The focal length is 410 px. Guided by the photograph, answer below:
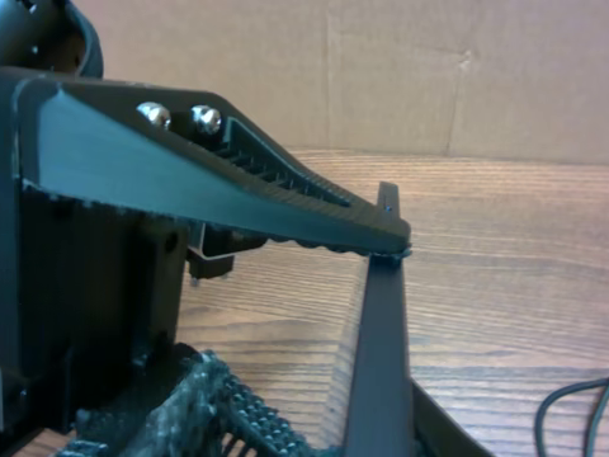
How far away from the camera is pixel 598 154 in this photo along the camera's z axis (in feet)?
1.504

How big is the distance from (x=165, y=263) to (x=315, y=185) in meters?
0.063

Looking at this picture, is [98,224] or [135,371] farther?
[135,371]

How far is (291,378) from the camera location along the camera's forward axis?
0.321 metres

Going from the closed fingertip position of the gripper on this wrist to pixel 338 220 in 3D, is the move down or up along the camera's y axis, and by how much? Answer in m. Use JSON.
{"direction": "up", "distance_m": 0.036}

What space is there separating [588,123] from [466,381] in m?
0.322

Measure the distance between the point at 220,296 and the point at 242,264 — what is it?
41 mm

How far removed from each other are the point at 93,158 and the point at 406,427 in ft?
0.231

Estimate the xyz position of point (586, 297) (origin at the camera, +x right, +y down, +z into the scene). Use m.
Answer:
(0.240, 0.059, 0.347)

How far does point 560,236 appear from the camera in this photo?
396 mm

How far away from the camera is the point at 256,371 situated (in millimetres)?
329

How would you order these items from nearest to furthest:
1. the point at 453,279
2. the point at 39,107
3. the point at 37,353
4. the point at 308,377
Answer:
the point at 39,107
the point at 37,353
the point at 308,377
the point at 453,279

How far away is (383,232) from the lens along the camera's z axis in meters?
0.087

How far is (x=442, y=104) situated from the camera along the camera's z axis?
0.462 metres

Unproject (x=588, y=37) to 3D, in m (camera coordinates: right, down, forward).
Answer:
(0.269, -0.181, 0.385)

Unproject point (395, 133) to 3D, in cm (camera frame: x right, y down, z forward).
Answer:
(11.0, -11.5, 50.0)

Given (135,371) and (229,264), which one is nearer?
(135,371)

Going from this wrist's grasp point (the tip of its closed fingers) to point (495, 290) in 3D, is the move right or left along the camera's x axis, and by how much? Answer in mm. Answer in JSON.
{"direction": "right", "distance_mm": 168}

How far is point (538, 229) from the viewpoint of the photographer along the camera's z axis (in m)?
0.406

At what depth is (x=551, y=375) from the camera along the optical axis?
30.4cm

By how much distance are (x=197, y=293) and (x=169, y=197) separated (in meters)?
0.325

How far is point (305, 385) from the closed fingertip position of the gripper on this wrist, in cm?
23.8

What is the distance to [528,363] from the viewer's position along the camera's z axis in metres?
0.312

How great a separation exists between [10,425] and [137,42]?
489 mm

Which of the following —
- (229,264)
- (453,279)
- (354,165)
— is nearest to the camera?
(229,264)

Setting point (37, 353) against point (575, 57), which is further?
point (575, 57)

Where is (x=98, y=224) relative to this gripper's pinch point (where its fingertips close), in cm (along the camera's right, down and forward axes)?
(-5.3, -3.6, 1.2)
